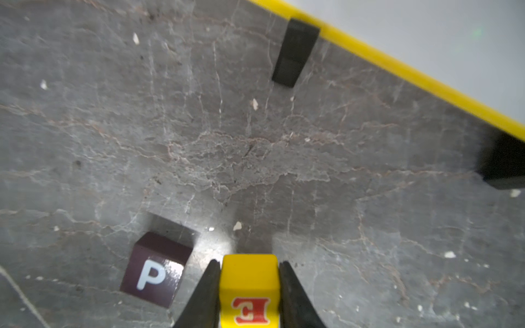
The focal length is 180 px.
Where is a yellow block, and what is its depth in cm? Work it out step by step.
Location: (250, 285)
Endpoints: (219, 291), (279, 291)
Span in pixels = 279 - 219 = 60 px
Physical span ≈ 2.5 cm
Distance from the camera = focal length * physical span / span in pixels = 180 * 2.5 / 60 = 7.5 cm
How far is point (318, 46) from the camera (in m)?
0.101
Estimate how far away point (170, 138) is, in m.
0.106
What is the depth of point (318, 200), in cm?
11.2
